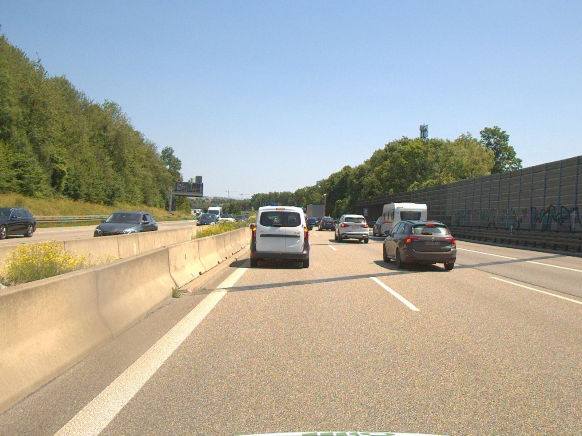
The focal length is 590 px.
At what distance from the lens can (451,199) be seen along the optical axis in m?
56.0

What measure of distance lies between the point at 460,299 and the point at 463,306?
824mm

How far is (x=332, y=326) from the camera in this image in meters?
8.17

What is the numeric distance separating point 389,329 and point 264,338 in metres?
1.84

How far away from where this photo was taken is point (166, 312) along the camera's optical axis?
924 centimetres

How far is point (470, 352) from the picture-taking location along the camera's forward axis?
662cm

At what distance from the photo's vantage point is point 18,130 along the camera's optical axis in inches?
2857

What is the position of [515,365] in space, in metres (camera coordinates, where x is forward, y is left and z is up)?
(6.11, -2.37, -1.49)

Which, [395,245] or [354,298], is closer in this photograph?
[354,298]

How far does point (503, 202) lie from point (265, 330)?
38076 millimetres

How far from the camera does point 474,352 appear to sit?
21.8ft

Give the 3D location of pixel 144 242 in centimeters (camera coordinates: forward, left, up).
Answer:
(1798, 441, -72)

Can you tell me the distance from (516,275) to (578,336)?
9.26 meters

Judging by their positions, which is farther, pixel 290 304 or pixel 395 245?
pixel 395 245

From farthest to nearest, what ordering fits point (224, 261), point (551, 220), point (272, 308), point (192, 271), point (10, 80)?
point (10, 80) → point (551, 220) → point (224, 261) → point (192, 271) → point (272, 308)

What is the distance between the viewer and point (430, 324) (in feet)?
27.7

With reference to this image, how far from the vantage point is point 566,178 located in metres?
32.8

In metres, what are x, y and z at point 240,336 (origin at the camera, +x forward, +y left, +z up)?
(7.46, 0.64, -1.43)

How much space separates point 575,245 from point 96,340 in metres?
30.3

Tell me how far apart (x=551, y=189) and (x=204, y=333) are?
3176 centimetres

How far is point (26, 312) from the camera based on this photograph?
17.2 ft

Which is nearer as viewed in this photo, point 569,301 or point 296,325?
point 296,325

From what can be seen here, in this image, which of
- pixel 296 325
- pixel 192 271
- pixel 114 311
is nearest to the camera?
pixel 114 311
